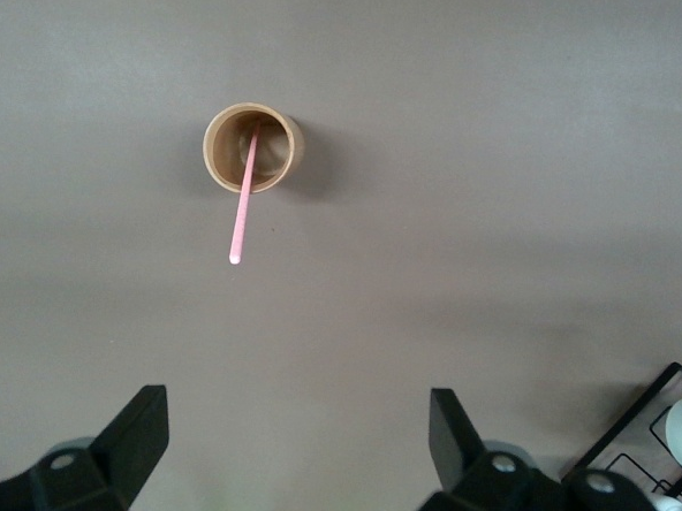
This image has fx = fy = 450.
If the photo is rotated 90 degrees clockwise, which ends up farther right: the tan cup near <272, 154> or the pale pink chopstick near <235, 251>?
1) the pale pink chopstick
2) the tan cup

2

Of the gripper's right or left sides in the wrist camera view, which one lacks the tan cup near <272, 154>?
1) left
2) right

2

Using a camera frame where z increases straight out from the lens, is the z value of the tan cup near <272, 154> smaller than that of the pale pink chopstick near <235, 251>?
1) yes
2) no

2

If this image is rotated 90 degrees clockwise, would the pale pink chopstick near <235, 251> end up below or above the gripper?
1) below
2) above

2

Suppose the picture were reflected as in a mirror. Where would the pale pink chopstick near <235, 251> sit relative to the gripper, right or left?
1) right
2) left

1

